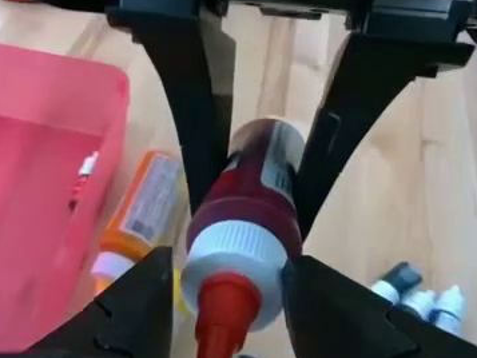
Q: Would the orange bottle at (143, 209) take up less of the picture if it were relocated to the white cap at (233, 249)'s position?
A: no
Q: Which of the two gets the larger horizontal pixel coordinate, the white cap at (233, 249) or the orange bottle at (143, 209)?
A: the white cap
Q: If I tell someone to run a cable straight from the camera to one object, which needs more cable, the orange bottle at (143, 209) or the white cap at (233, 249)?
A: the orange bottle
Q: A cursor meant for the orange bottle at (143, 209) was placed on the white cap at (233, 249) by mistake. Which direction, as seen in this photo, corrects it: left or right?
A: left
